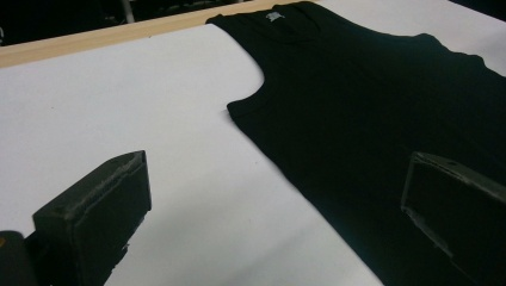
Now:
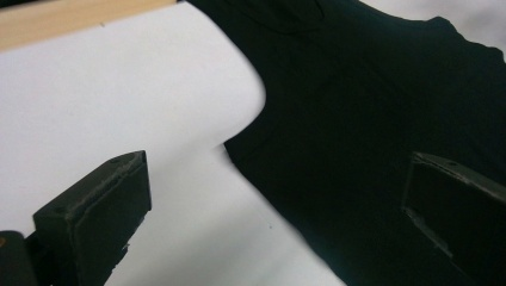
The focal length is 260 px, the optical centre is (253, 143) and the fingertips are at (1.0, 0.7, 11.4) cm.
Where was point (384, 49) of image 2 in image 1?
[370, 54]
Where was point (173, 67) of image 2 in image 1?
[196, 62]
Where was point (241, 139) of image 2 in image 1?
[240, 104]
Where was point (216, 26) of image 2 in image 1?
[232, 38]
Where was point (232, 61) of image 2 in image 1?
[241, 59]
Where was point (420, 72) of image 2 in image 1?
[401, 71]
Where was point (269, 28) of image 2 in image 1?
[273, 39]
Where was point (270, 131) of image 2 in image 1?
[264, 101]
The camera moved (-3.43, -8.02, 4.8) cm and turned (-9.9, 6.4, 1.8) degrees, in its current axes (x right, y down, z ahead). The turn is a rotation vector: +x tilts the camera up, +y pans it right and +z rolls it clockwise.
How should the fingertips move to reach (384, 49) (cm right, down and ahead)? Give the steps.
In image 1: (370, 54)
Lens distortion: small
With the camera's turn undone = (370, 54) rotated by (9.9, -6.4, -1.8) degrees = (341, 2)
Parallax in y = 2 - 49 = -47 px
Pixels from centre = 2 - 143 = -141 px
Depth = (focal length × move down - pixels from centre × move ahead) / parallax = (260 × (-8.02) - (-141) × 4.8) / (-47) = (-2085.2 - (-676.8)) / (-47) = -1408.4 / (-47) = 30.0 cm
Right of the camera ≈ 15.4 cm
Down from the camera ≈ -11.0 cm
From the fingertips = (right, down, depth) - fingertips = (15.4, -11.0, 30.0) - (1.0, 0.7, 11.4) = (14.4, -11.7, 18.6) cm
Between the fingers? no
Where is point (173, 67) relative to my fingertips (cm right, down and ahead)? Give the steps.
In image 1: (196, 62)
Lens distortion: small
With the camera's turn undone = (196, 62) rotated by (9.9, -6.4, -1.8) degrees = (155, 8)
Parallax in y = 8 - 67 = -59 px
Pixels from centre = 8 - 143 = -135 px
Depth = (focal length × move down - pixels from centre × move ahead) / parallax = (260 × (-8.02) - (-135) × 4.8) / (-59) = (-2085.2 - (-648)) / (-59) = -1437.2 / (-59) = 24.4 cm
Right of the camera = (x - centre x) × depth / focal length = (173 - 253) × 24.4 / 260 = -7.5 cm
Down from the camera = (y - centre y) × depth / focal length = (67 - 143) × 24.4 / 260 = -7.1 cm
From the fingertips = (right, down, depth) - fingertips = (-7.5, -7.1, 24.4) - (1.0, 0.7, 11.4) = (-8.5, -7.8, 13.0) cm
Between the fingers? no
